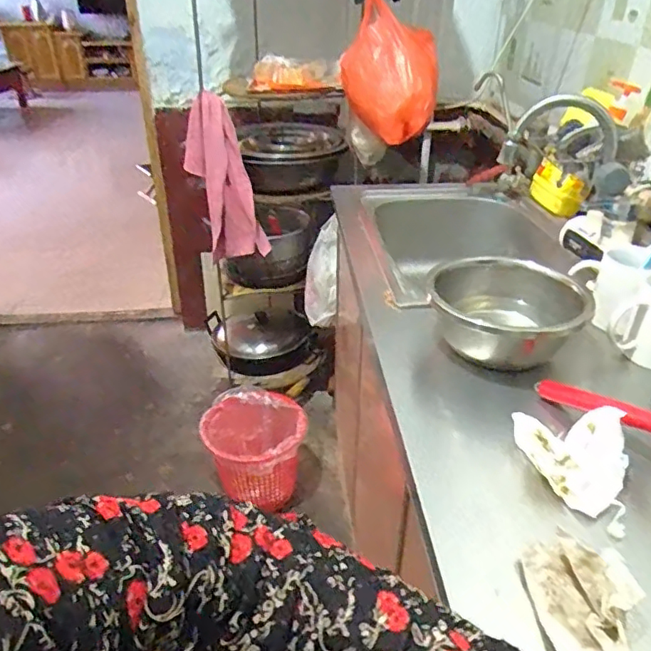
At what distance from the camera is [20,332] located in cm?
200.0

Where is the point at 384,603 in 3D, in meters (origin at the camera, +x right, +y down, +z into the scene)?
(0.028, 0.129, 0.262)

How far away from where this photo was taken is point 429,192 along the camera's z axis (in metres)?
1.258

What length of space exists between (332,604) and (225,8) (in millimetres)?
1732

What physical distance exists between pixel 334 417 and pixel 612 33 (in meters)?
1.162

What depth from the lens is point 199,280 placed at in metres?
2.182

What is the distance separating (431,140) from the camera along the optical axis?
1.803 metres

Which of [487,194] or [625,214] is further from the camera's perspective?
[487,194]

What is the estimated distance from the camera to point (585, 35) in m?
1.278

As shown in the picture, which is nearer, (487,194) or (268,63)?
(487,194)

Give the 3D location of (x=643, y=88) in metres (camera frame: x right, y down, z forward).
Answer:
(0.589, -0.439, 1.044)

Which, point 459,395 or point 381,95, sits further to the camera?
point 381,95

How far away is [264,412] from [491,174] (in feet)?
2.608

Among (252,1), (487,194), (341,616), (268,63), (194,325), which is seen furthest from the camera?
(194,325)

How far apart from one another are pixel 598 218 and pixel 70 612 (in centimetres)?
86.8

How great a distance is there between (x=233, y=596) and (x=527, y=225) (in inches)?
46.07

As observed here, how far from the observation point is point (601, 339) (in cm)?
69.4

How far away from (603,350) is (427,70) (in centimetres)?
82.8

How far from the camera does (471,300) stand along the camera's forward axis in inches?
29.01

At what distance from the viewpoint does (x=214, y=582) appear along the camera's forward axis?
25.6 cm

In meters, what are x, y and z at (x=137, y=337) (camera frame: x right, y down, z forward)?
(-0.711, 0.044, 2.127)

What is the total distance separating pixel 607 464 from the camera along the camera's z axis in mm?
501

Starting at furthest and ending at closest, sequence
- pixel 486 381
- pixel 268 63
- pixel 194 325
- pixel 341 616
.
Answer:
1. pixel 194 325
2. pixel 268 63
3. pixel 486 381
4. pixel 341 616
